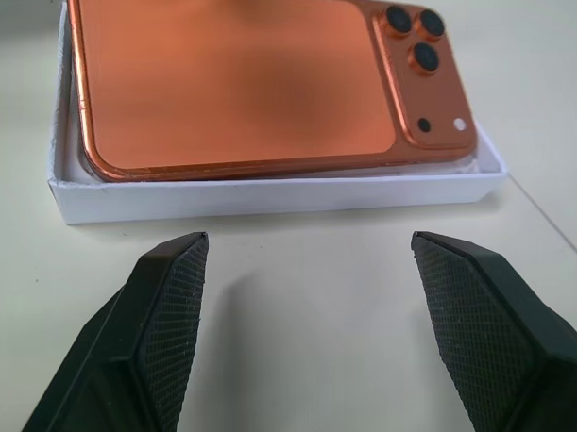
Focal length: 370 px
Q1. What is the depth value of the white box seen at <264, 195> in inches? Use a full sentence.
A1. The estimated depth of the white box seen at <264, 195> from the camera is 5.2 in.

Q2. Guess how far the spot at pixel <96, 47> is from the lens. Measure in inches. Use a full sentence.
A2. In camera coordinates, the spot at pixel <96, 47> has a depth of 4.5 in.

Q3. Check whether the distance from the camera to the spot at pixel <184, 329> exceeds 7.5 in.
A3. no

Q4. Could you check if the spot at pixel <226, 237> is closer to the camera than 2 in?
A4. no

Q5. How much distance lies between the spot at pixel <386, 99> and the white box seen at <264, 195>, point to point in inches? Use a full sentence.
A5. From the spot at pixel <386, 99> to the white box seen at <264, 195> it is 2.8 in.

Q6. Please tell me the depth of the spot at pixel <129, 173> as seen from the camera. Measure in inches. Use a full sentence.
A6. The spot at pixel <129, 173> has a depth from the camera of 4.3 in.

